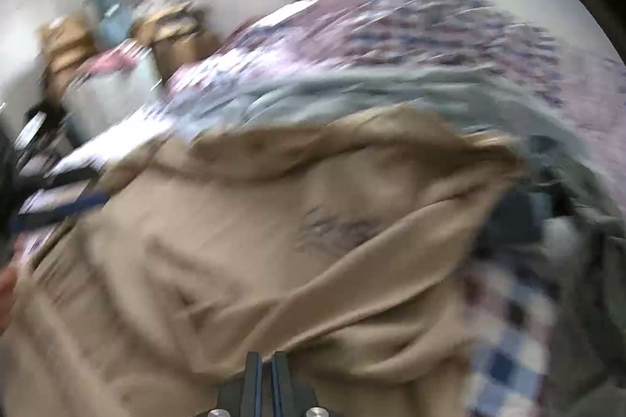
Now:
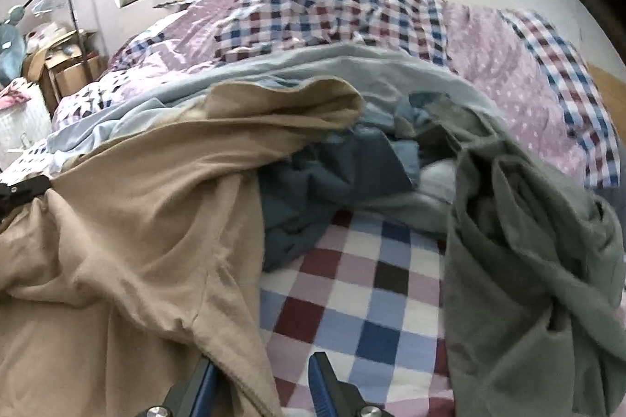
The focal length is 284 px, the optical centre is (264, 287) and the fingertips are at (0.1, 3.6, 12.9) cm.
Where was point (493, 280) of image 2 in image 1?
[589, 339]
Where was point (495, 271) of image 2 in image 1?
[591, 331]
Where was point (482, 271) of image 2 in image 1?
[583, 328]
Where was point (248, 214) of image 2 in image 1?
[425, 247]
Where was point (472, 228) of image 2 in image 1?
[584, 291]
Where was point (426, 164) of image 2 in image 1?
[549, 217]
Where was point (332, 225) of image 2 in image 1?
[478, 258]
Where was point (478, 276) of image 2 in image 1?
[579, 332]
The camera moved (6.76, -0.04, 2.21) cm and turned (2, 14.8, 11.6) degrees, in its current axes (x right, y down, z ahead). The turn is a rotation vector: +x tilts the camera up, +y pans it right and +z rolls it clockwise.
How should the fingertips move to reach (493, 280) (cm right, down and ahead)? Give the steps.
Same point in image 1: (589, 339)
Lens distortion: too large to triangulate
Estimated depth ≈ 12.6 cm
Right of the camera ≈ 13.5 cm
Down from the camera ≈ -0.4 cm
Offset = (right, down, depth) - fingertips = (13.5, -0.4, 12.6) - (0.1, 3.6, 12.9) = (13.4, -4.0, -0.3) cm
Between the fingers? no
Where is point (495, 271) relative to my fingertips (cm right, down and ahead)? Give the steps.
Same point in image 1: (591, 331)
Lens distortion: too large to triangulate
Estimated depth ≈ 12.4 cm
Right of the camera ≈ 13.4 cm
Down from the camera ≈ -1.0 cm
Offset = (right, down, depth) - fingertips = (13.4, -1.0, 12.4) - (0.1, 3.6, 12.9) = (13.3, -4.6, -0.5) cm
Between the fingers? no
